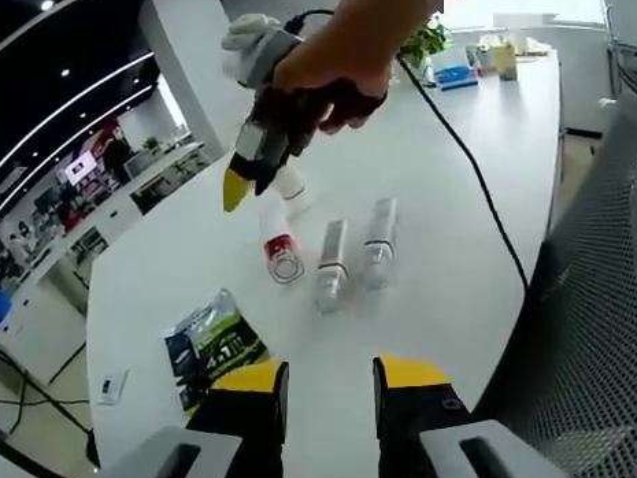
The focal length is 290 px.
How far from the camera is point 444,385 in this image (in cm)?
8.4

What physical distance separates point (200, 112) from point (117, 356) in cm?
267.7

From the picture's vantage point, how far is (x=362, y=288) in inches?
11.23

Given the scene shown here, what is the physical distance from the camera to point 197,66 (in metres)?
2.21

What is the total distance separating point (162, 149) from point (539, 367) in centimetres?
515.7

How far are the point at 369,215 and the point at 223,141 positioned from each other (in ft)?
8.57

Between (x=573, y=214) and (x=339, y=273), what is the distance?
258mm

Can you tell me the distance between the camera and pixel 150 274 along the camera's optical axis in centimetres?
51.4

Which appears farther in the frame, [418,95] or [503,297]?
[418,95]

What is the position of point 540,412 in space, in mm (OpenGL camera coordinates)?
(143, -116, -120)

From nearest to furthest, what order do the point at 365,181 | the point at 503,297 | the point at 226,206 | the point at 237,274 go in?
the point at 503,297
the point at 226,206
the point at 237,274
the point at 365,181

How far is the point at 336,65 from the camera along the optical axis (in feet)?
0.65

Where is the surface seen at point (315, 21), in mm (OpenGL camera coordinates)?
(-42, 2212, -2339)

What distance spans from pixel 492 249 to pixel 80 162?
18.071 ft

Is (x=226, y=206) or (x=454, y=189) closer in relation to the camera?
(x=226, y=206)

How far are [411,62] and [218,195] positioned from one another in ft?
2.73

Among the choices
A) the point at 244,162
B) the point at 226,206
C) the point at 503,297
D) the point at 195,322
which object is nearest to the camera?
the point at 503,297

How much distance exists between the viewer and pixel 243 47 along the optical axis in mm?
221

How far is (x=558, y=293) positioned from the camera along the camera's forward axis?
0.18 m

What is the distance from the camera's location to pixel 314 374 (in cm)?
22.5

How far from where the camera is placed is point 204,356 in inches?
11.25

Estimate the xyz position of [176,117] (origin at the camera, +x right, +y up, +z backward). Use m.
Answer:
(-3.009, 2.522, -5.154)

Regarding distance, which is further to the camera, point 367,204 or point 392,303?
point 367,204
